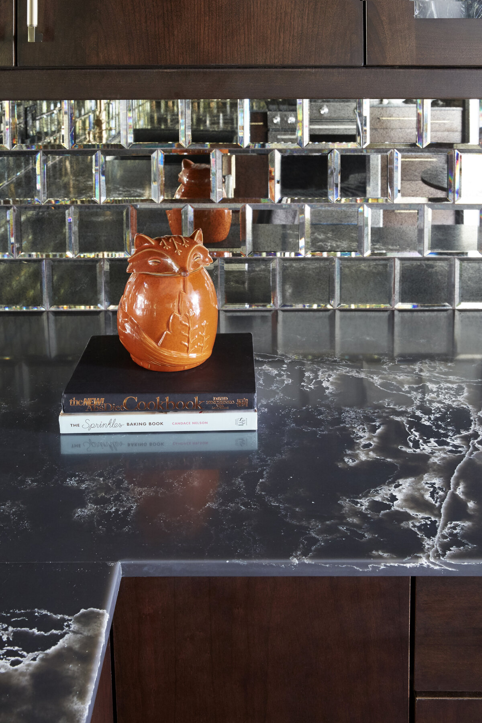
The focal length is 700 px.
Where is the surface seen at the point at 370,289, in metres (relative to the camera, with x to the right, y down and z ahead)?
(0.34, -0.19, 1.81)

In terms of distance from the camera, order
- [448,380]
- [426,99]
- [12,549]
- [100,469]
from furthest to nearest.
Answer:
[426,99], [448,380], [100,469], [12,549]

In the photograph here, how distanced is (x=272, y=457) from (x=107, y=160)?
1.04 m

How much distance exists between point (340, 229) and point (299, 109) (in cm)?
31

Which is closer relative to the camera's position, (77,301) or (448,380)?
(448,380)

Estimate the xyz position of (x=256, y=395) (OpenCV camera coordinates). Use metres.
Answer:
(0.02, 0.05, 1.11)

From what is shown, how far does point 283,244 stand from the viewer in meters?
1.78

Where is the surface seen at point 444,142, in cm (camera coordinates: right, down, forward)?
(49, -53, 169)

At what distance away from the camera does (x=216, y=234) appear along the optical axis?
177cm

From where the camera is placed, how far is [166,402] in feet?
3.44

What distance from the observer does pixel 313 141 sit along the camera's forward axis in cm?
170

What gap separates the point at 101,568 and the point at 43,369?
0.76 metres

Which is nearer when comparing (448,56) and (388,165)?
(448,56)

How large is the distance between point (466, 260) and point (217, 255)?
0.64 metres

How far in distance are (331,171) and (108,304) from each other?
2.16 ft

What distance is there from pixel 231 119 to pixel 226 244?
30cm

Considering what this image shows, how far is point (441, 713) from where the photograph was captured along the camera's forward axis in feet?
2.65

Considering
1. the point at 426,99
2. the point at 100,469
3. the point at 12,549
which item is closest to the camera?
the point at 12,549

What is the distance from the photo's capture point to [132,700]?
82 cm

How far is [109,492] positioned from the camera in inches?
34.9

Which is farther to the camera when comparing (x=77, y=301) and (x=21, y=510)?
(x=77, y=301)

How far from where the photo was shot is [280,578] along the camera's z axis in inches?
30.8

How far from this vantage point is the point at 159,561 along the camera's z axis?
0.73 metres
